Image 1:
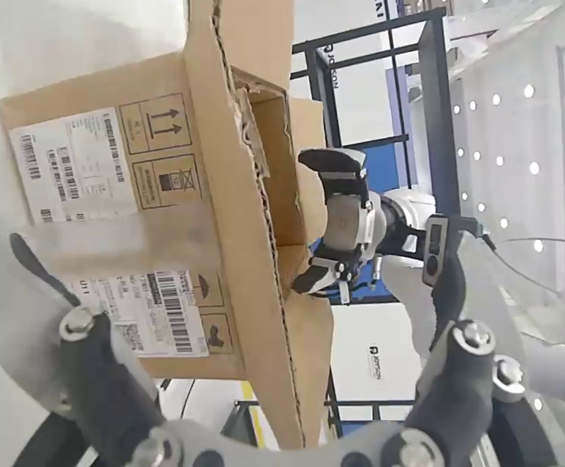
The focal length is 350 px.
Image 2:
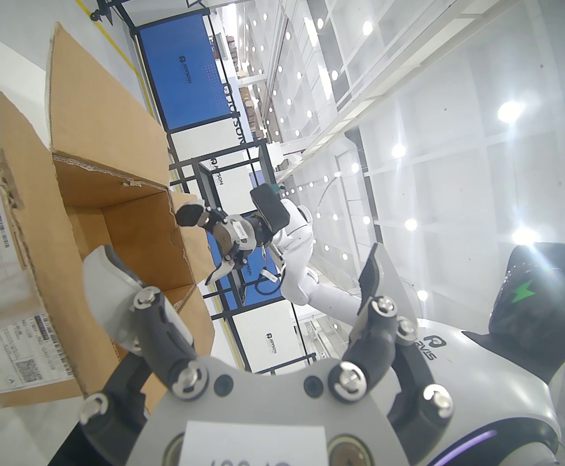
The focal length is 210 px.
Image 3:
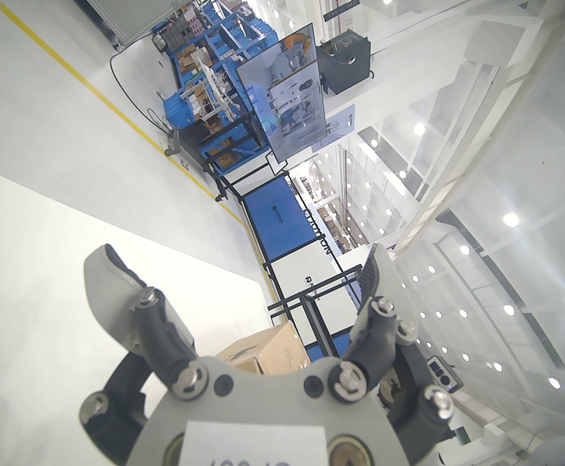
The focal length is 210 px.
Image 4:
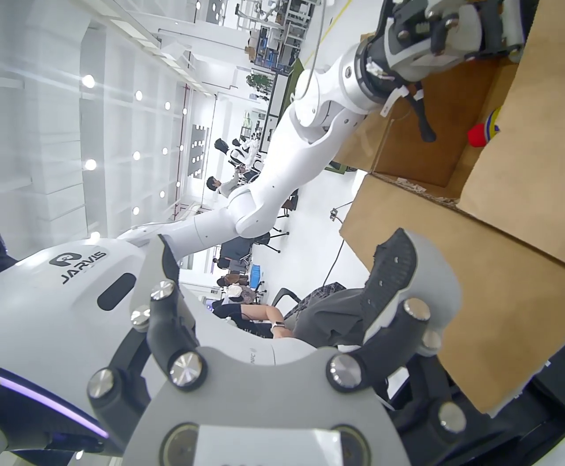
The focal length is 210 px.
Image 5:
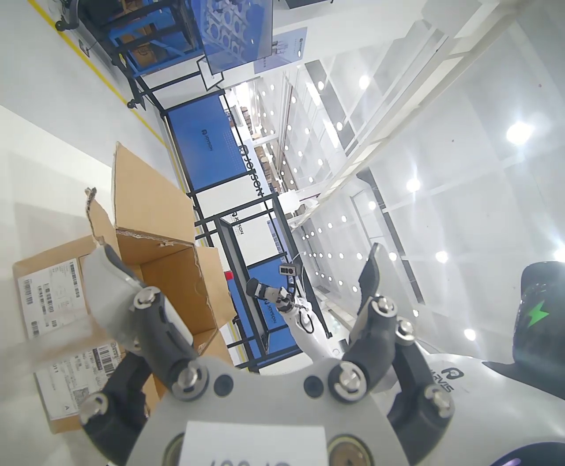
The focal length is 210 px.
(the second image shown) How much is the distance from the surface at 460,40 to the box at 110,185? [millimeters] 4266 millimetres
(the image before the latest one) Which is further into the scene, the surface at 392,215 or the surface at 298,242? the surface at 298,242
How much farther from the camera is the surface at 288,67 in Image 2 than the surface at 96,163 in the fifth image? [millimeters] 4580 millimetres
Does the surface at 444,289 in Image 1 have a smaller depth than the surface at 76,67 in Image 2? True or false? true
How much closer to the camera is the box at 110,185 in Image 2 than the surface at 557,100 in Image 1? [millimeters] 3932 millimetres
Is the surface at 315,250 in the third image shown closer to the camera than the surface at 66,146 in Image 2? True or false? false
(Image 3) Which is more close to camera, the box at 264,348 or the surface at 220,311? the box at 264,348
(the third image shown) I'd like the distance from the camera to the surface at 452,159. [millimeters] 3501 millimetres
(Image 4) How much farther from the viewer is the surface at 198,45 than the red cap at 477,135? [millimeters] 4883 millimetres
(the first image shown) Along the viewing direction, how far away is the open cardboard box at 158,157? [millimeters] 229 millimetres
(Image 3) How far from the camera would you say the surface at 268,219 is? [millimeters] 3822 millimetres
